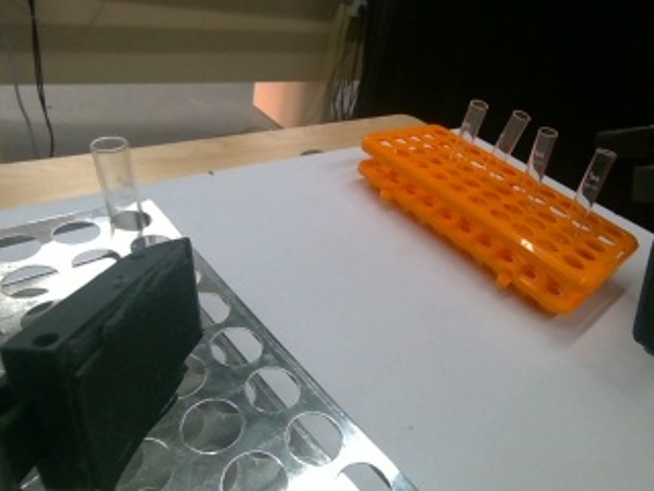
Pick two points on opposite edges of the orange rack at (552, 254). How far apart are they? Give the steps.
Real size ≈ 24.0 cm
Opposite edges: (367, 138), (602, 282)
Size in pixels = √((602 - 367)² + (282 - 138)²) = 276 px
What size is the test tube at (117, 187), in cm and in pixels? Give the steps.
Real size ≈ 4.3 cm
Opposite edges: (108, 138), (126, 228)
Size in pixels = √((126 - 108)² + (228 - 138)²) = 92 px
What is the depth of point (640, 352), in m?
0.337
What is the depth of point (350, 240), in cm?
37.1
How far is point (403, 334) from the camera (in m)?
0.298
